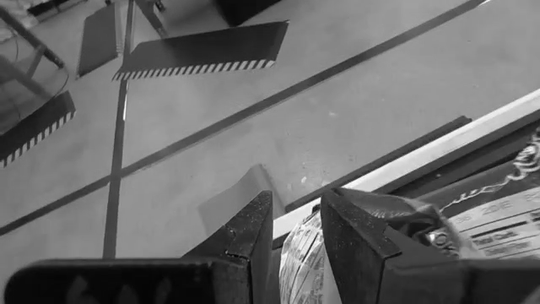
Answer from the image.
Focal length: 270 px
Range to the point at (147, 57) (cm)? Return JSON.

{"result_cm": 230}

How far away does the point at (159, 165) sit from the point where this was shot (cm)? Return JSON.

{"result_cm": 154}

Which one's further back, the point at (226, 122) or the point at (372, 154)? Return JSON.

{"result": "point at (226, 122)"}

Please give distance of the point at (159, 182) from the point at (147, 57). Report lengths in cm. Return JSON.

{"result_cm": 136}

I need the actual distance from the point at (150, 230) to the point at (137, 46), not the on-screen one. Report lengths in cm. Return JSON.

{"result_cm": 190}

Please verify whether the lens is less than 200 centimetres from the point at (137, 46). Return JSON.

{"result": false}

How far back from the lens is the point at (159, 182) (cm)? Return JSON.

{"result_cm": 147}

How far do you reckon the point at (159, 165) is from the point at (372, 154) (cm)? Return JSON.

{"result_cm": 113}

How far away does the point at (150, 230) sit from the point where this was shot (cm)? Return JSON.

{"result_cm": 131}

